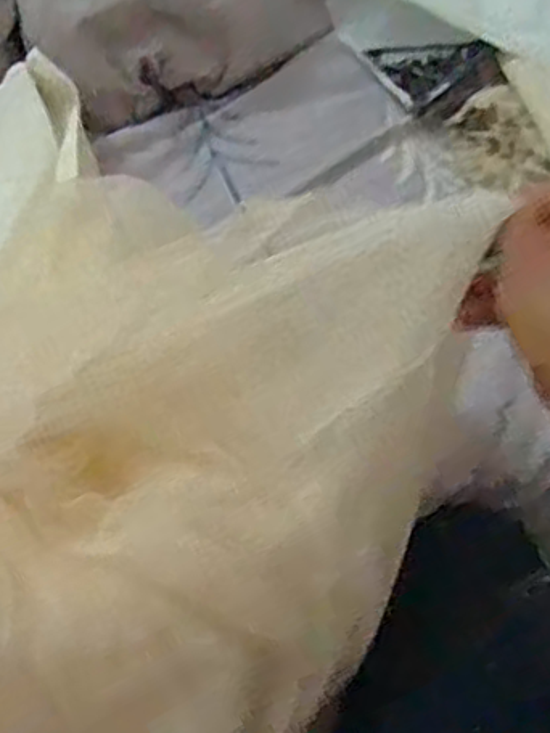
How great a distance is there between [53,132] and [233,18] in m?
0.162

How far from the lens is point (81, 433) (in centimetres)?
50.6

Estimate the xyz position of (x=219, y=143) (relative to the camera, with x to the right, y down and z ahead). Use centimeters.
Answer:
(-4.7, -17.2, 75.8)

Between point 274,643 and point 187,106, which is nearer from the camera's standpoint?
point 274,643

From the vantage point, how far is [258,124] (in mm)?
769

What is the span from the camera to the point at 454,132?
79.3cm

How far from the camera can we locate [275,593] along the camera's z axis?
49.1 cm

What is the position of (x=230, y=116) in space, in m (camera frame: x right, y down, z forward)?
(-0.038, -0.194, 0.766)

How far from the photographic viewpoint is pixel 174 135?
2.456 ft

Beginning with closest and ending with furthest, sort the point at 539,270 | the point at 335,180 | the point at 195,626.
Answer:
the point at 539,270 → the point at 195,626 → the point at 335,180

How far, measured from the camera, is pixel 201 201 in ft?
2.377

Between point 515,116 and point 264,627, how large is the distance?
440 mm

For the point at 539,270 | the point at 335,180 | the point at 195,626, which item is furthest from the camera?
the point at 335,180

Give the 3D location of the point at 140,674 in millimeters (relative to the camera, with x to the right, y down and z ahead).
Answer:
(-71, 162, 460)

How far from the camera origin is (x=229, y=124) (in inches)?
30.13

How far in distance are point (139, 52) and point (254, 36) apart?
0.295 ft

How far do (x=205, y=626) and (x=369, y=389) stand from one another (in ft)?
0.500

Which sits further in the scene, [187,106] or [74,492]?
[187,106]

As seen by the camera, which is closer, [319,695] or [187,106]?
[319,695]

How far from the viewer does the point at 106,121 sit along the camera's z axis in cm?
75.1

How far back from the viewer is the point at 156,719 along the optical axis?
467 millimetres

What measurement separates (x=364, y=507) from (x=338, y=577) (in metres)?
0.042

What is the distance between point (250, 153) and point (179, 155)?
58 millimetres
